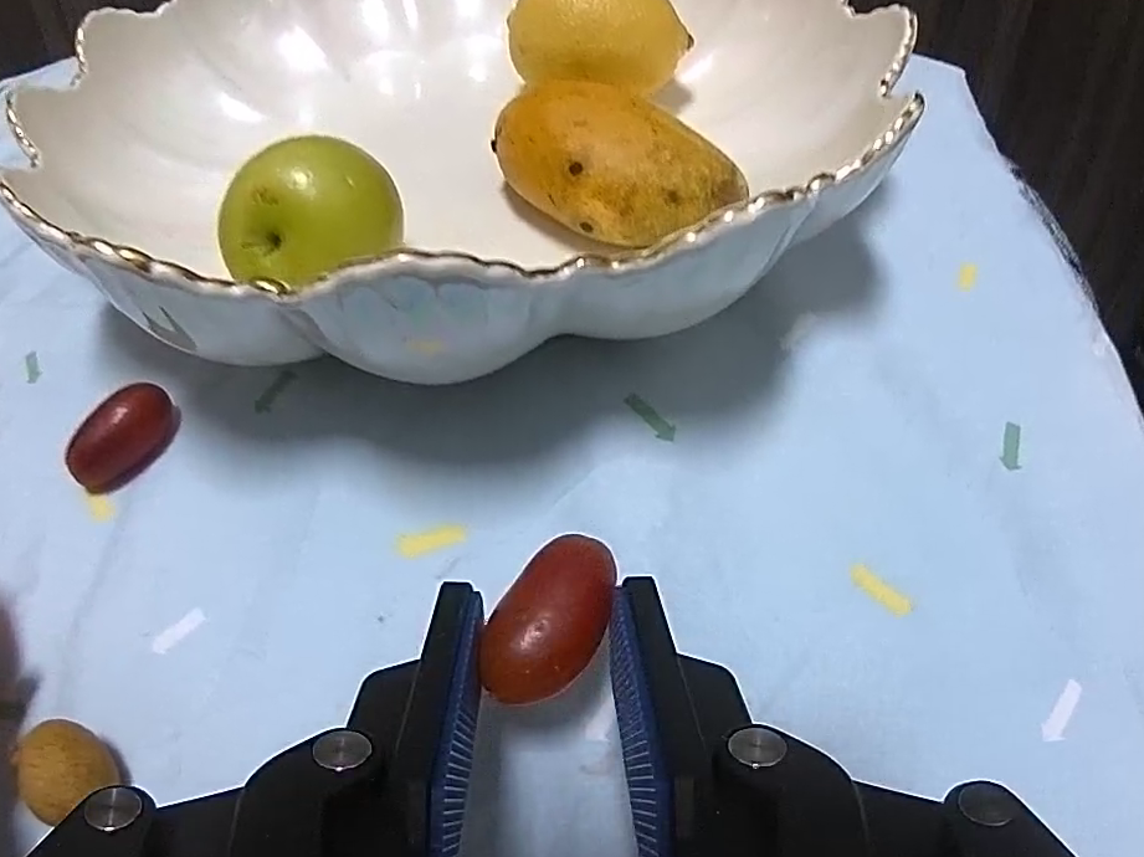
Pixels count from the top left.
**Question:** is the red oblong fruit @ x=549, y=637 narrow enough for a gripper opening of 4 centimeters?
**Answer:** Yes.

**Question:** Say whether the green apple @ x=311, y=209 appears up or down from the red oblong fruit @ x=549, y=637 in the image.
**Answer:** up

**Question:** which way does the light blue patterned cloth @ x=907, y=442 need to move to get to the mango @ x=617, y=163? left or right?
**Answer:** left

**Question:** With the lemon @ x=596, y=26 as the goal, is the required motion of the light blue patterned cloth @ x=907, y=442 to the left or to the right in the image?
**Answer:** left

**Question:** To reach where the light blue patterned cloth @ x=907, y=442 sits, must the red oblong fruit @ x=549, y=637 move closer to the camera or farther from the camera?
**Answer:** farther

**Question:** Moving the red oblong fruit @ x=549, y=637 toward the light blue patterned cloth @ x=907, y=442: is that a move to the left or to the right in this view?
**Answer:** right

